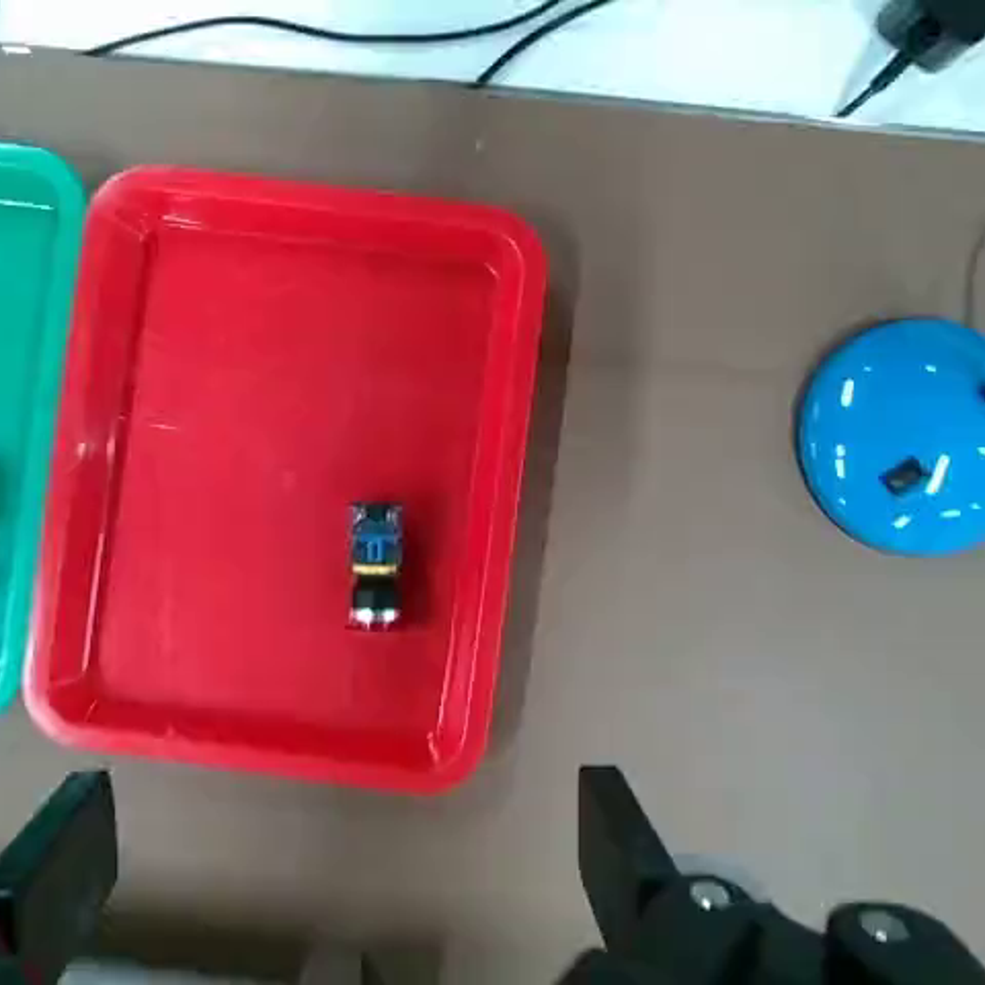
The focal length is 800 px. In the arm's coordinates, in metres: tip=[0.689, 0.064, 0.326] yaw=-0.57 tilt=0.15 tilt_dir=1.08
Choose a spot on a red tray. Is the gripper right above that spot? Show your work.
Red tray: pixel (296, 353)
Spot straight below the gripper: (390, 613)
Gap right in the picture ~ -0.055 m
Gap up in the picture ~ 0.152 m
Picture right, in the arm's axes = (cos(yaw), sin(yaw)) = (cos(-0.57), sin(-0.57)) = (0.842, -0.540)
Picture up, in the arm's axes = (-sin(yaw), cos(yaw)) = (0.540, 0.842)
Move = gap right * picture right + gap up * picture up = -0.055 * (0.842, -0.540) + 0.152 * (0.540, 0.842) = (0.036, 0.158) m
New position = tip + move = (0.689, 0.064) + (0.036, 0.158) = (0.725, 0.222) m
Distance to move = sqrt(0.036**2 + 0.158**2) = 0.162 m
Lined up (within 0.02 m)? 0.162 >= 0.02, so no
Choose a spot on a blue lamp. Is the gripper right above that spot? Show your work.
Blue lamp: pixel (916, 421)
Spot straight below the gripper: (390, 613)
Gap right in the picture ~ 0.301 m
Gap up in the picture ~ 0.105 m
Picture right, in the arm's axes = (cos(yaw), sin(yaw)) = (cos(-0.57), sin(-0.57)) = (0.842, -0.540)
Picture up, in the arm's axes = (-sin(yaw), cos(yaw)) = (0.540, 0.842)
Move = gap right * picture right + gap up * picture up = 0.301 * (0.842, -0.540) + 0.105 * (0.540, 0.842) = (0.310, -0.074) m
New position = tip + move = (0.689, 0.064) + (0.310, -0.074) = (0.999, -0.010) m
Distance to move = sqrt(0.310**2 + (-0.074)**2) = 0.319 m
Lined up (within 0.02 m)? 0.319 >= 0.02, so no
